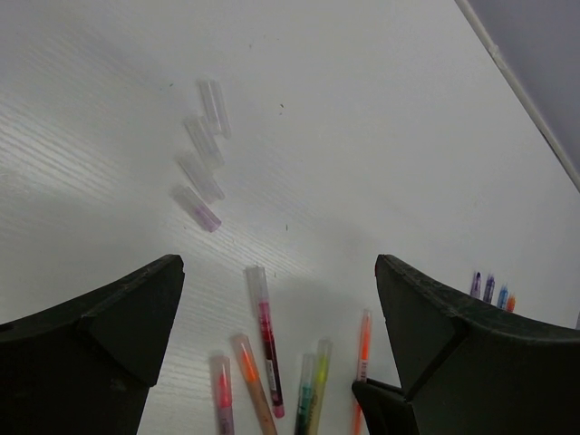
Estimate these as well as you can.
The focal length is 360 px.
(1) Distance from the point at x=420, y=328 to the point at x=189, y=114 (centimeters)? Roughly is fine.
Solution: about 23 centimeters
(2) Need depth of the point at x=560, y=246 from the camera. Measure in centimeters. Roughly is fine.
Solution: about 64 centimeters
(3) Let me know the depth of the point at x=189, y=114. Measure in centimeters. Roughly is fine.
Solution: about 27 centimeters
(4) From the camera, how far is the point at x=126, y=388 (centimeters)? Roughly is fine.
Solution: about 10 centimeters
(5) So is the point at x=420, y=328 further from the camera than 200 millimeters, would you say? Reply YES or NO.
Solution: NO
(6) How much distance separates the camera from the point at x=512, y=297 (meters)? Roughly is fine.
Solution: about 0.55 meters
